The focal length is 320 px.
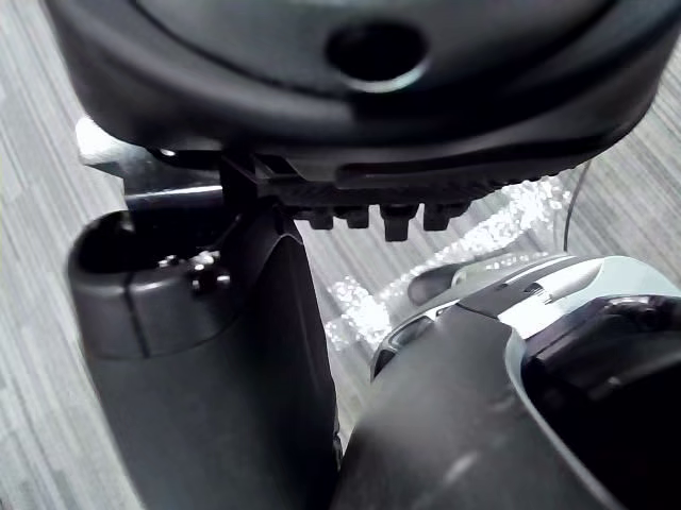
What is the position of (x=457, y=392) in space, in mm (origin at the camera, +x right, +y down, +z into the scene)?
(22, 27, 66)

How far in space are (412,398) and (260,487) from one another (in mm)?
34

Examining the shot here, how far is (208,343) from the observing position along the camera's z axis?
4.9cm

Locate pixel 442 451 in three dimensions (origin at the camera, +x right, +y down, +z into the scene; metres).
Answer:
(0.022, 0.044, 0.075)

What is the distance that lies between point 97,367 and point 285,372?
0.03 metres

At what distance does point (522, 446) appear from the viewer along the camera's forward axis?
0.07 metres

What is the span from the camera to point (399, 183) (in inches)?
2.74

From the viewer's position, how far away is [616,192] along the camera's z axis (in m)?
0.54

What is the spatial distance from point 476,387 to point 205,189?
64 millimetres

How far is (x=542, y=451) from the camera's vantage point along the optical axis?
0.216 feet

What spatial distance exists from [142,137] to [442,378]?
7.6 cm

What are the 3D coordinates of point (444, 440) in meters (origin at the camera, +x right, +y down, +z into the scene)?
(0.023, 0.043, 0.078)

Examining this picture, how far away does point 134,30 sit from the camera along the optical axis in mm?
42

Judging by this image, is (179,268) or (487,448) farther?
(487,448)

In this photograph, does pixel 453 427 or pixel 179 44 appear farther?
pixel 453 427

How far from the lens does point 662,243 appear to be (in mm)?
517

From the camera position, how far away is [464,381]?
0.07 m

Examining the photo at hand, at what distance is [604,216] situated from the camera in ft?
1.75

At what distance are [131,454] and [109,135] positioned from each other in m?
0.06

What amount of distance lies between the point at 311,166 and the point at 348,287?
53.9cm

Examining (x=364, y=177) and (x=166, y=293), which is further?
(x=364, y=177)
